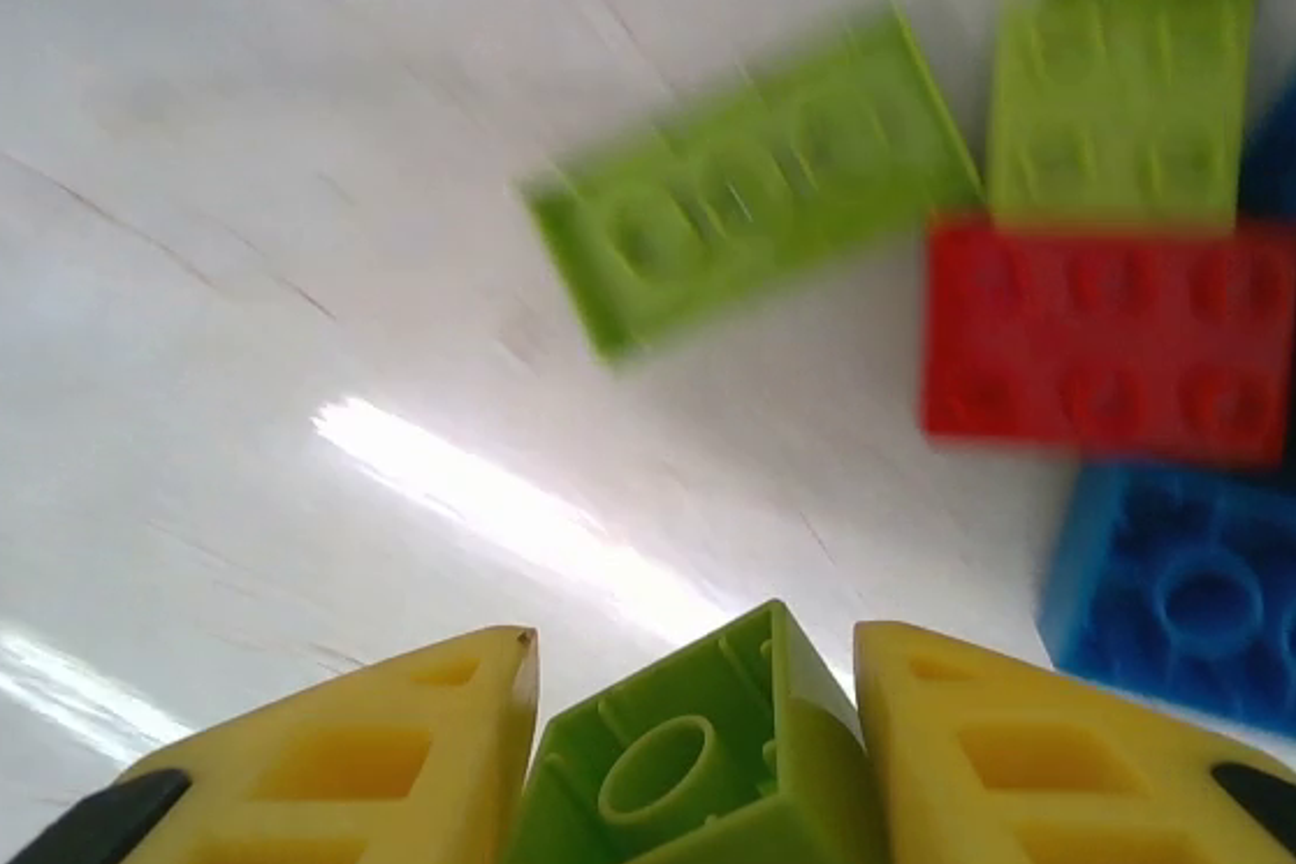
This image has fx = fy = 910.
1. Would the left-right distance between the red brick located at (1107, 337) and the worktop located at (226, 116) start shrinking if the red brick located at (1107, 337) rolled toward the right of the picture?
No.
2. Towing the lime brick located at (678, 788) and the worktop located at (226, 116) away from the lens together, is the lime brick located at (678, 788) the trailing one?
Yes.
3. Suppose the image is rotated 180 degrees. Which of the worktop located at (226, 116) or the red brick located at (1107, 337) would end up nearer the top edge?
The red brick.
4. Knock the lime brick located at (678, 788) into the red brick located at (1107, 337): which way does the red brick located at (1107, 337) go on camera, right or left?
Right.
5. Is the worktop located at (226, 116)'s pixel column index in the image higher than the lime brick located at (678, 788)'s?
No.
